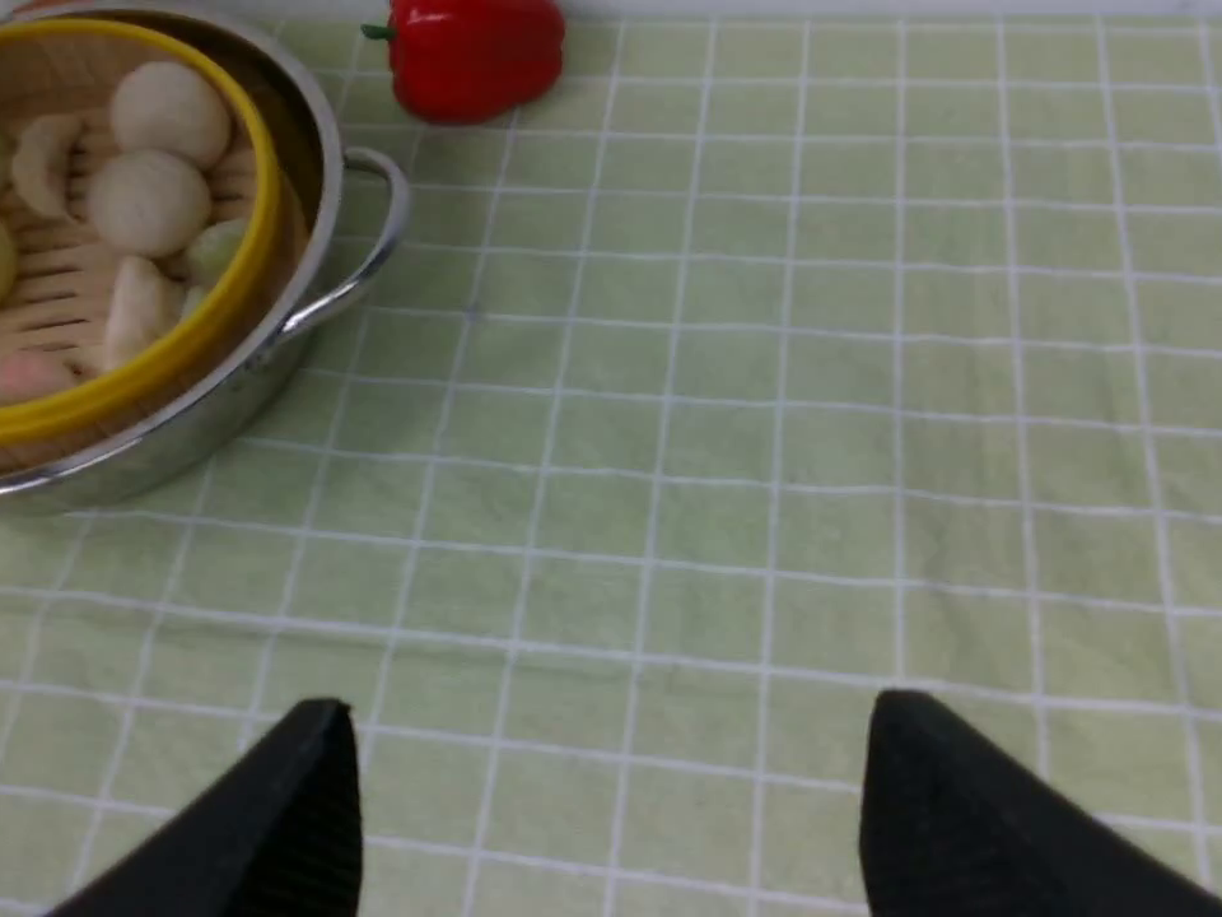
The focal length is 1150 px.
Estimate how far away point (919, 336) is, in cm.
50.1
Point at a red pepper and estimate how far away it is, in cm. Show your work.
Position in the image: (476, 49)
Opposite edges: (390, 61), (561, 61)
Size in the image = 561 − 390 = 171 px
True size ≈ 8.9 cm
Depth = focal length × true size / size in the image = 1150 × 8.9 / 171 = 59.9 cm
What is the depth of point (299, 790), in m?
0.097
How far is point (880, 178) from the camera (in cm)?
55.0
